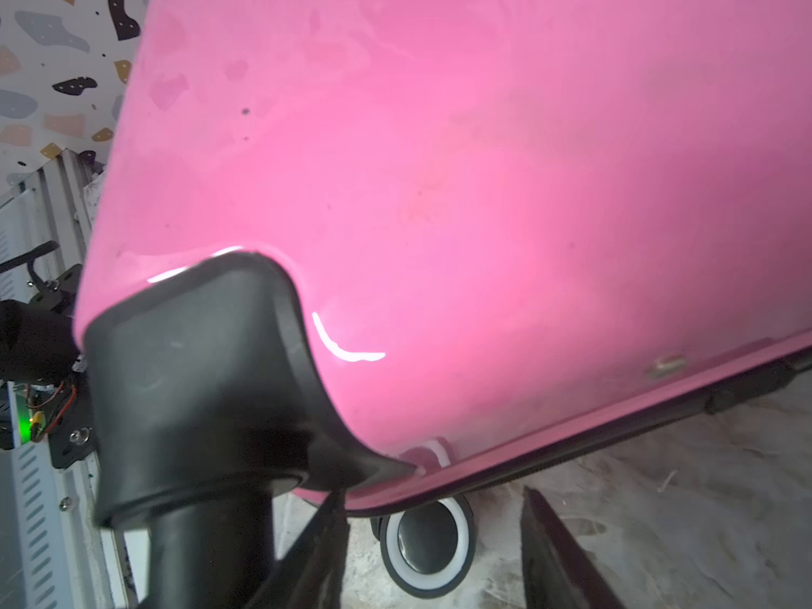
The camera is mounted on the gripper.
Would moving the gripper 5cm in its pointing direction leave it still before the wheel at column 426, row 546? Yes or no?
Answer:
yes
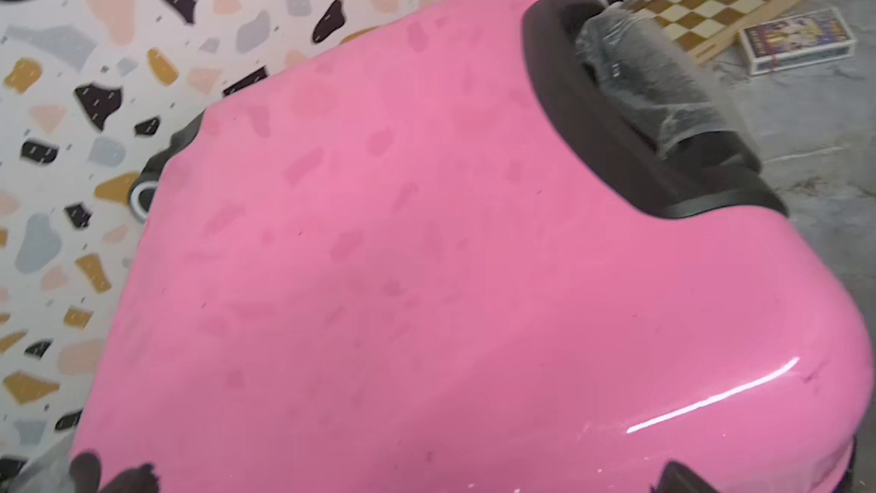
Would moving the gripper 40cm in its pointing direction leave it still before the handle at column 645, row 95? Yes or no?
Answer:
no
